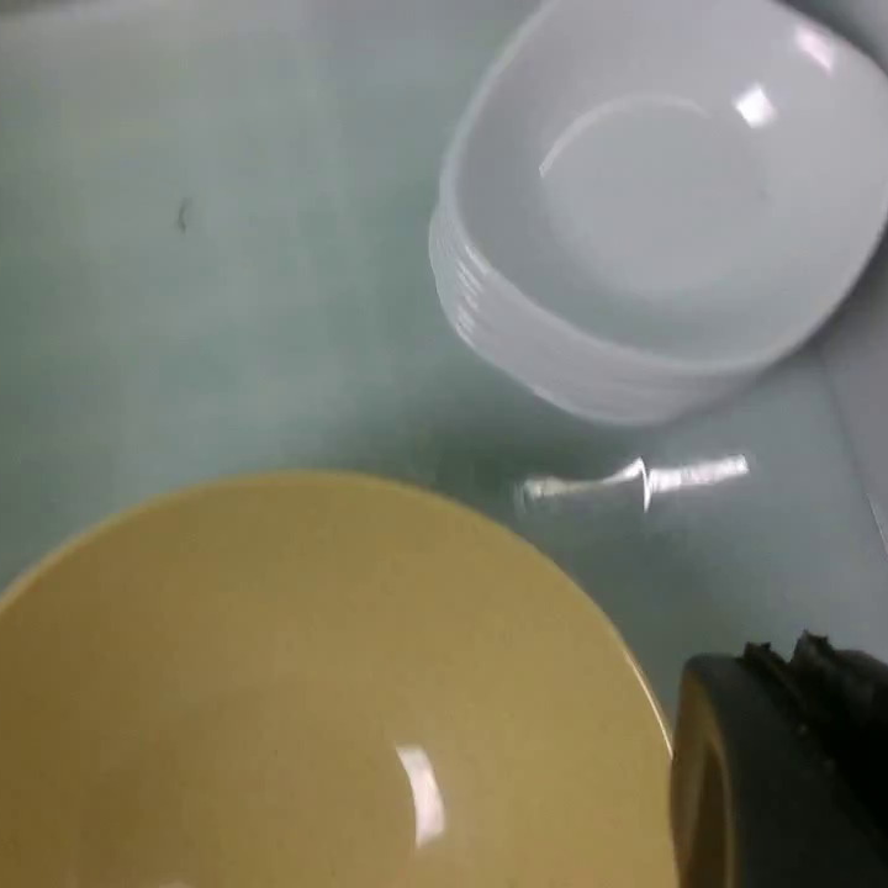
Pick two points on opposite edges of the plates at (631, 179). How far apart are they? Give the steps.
True size ~ 12.4 cm
Edge pixels: (480, 85), (836, 308)
Size in the image = sqrt((836 - 480)**2 + (308 - 85)**2) = 420 px
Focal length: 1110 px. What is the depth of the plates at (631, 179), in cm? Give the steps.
Distance from the camera = focal length * true size / size in the image = 1110 * 12.4 / 420 = 32.8 cm
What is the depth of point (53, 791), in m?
0.33
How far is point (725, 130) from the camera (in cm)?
35.1
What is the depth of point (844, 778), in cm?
9.3
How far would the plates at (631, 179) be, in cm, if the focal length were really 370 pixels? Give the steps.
Distance from the camera = focal length * true size / size in the image = 370 * 12.4 / 420 = 10.9 cm
